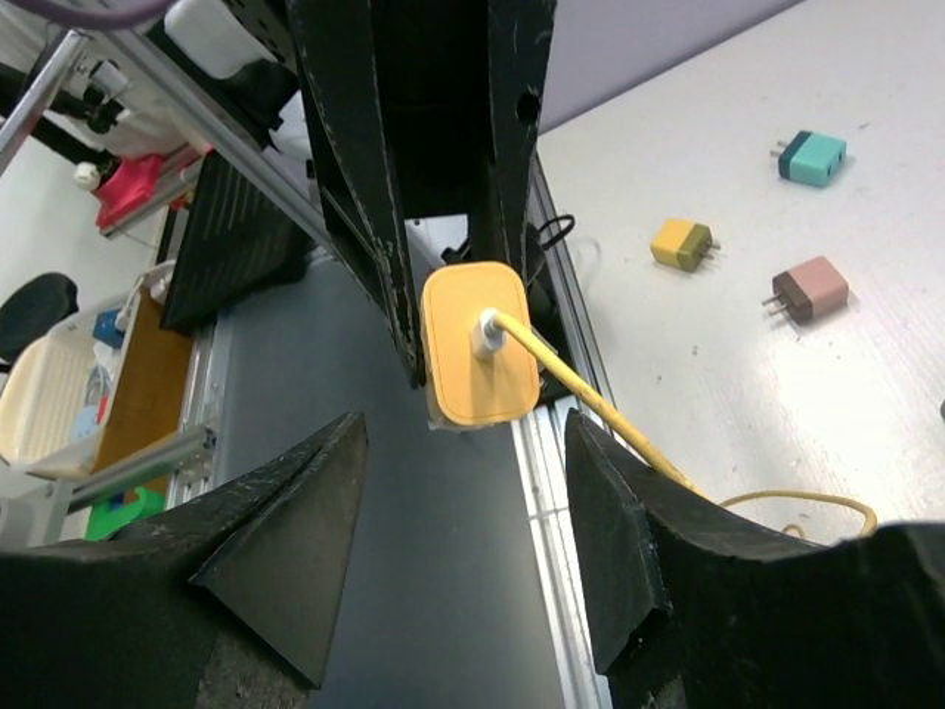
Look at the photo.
1. which is nearer, the small yellow two-pin plug located at (682, 242) or the brown two-pin plug located at (809, 290)
I'd say the brown two-pin plug.
2. Find the true width of the small yellow two-pin plug located at (682, 242).
Around 2.0 in, I'd say.
3. Please work out how wide the teal-and-black plug located at (814, 155) is.
2.1 in, roughly.
4. Please tell me the depth of the teal-and-black plug located at (814, 155) as seen from the camera.
Its depth is about 21.2 in.
